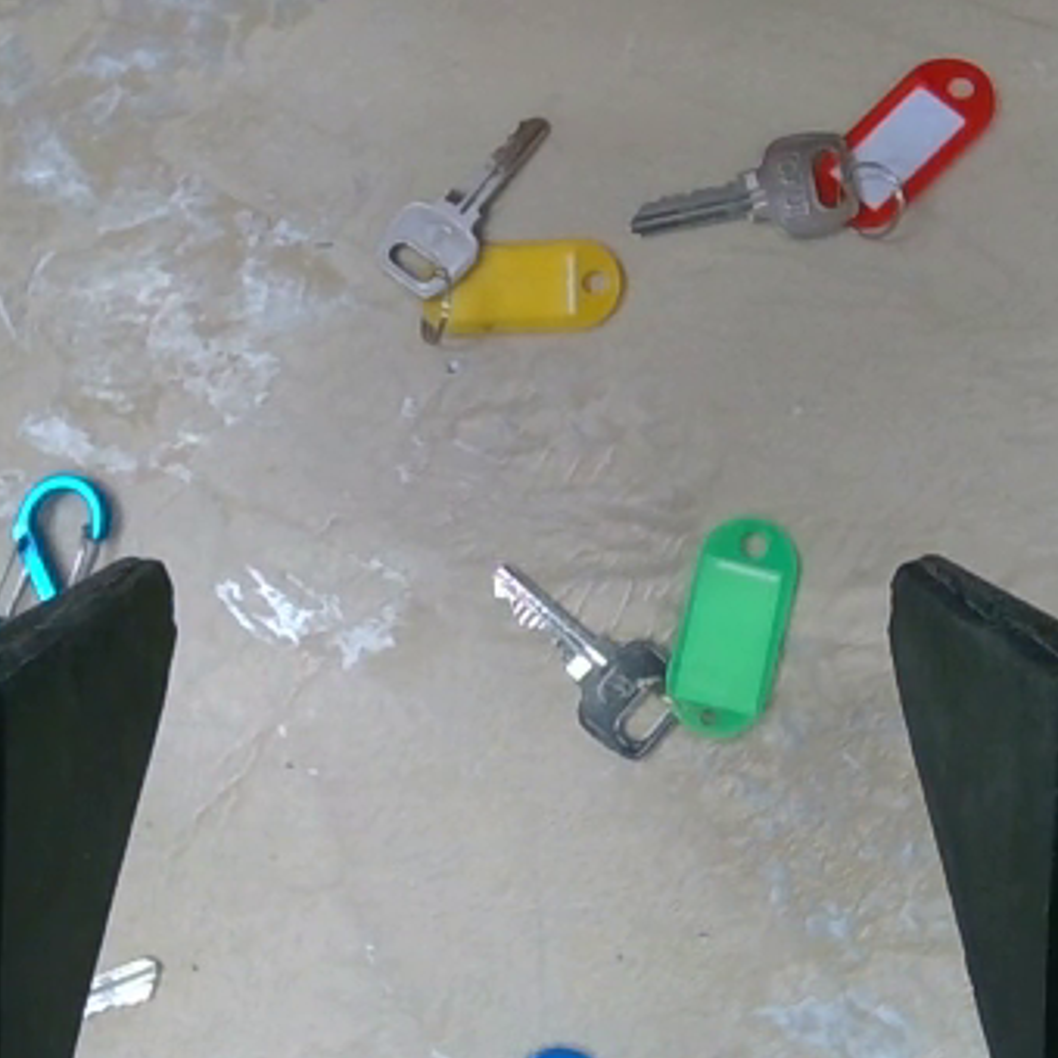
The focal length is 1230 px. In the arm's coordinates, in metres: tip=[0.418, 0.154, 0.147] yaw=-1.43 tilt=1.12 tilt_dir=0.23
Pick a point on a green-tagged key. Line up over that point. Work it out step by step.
Green-tagged key: at (720, 670)
Going straight down, the gripper lands at: (637, 650)
Offset right in the image ≈ 0.018 m
Offset up in the image ≈ -0.006 m
Image right, in the arm's axes = (cos(yaw), sin(yaw)) = (cos(-1.43), sin(-1.43)) = (0.140, -0.990)
Image up, in the arm's axes = (-sin(yaw), cos(yaw)) = (0.990, 0.140)
Move = offset right × image right + offset up × image up = 0.018 × (0.140, -0.990) + (-0.006) × (0.990, 0.140) = (-0.003, -0.019) m
Target = tip + move = (0.418, 0.154) + (-0.003, -0.019) = (0.415, 0.135) m
Distance to move = √((-0.003)² + (-0.019)²) = 0.019 m
Lined up to begin with (within 0.02 m)? 0.019 < 0.02, so yes
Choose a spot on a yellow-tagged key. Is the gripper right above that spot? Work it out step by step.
Yellow-tagged key: at (527, 284)
Going straight down, the gripper lands at: (637, 650)
Offset right in the image ≈ -0.023 m
Offset up in the image ≈ 0.085 m
Image right, in the arm's axes = (cos(yaw), sin(yaw)) = (cos(-1.43), sin(-1.43)) = (0.140, -0.990)
Image up, in the arm's axes = (-sin(yaw), cos(yaw)) = (0.990, 0.140)
Move = offset right × image right + offset up × image up = -0.023 × (0.140, -0.990) + 0.085 × (0.990, 0.140) = (0.081, 0.035) m
Target = tip + move = (0.418, 0.154) + (0.081, 0.035) = (0.499, 0.189) m
Distance to move = √(0.081² + 0.035²) = 0.088 m
Lined up (within 0.02 m)? 0.088 ≥ 0.02, so no
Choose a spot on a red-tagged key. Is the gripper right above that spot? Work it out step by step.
Red-tagged key: at (935, 113)
Going straight down, the gripper lands at: (637, 650)
Offset right in the image ≈ 0.073 m
Offset up in the image ≈ 0.121 m
Image right, in the arm's axes = (cos(yaw), sin(yaw)) = (cos(-1.43), sin(-1.43)) = (0.140, -0.990)
Image up, in the arm's axes = (-sin(yaw), cos(yaw)) = (0.990, 0.140)
Move = offset right × image right + offset up × image up = 0.073 × (0.140, -0.990) + 0.121 × (0.990, 0.140) = (0.130, -0.055) m
Target = tip + move = (0.418, 0.154) + (0.130, -0.055) = (0.548, 0.099) m
Distance to move = √(0.130² + (-0.055)²) = 0.141 m
Lined up (within 0.02 m)? 0.141 ≥ 0.02, so no
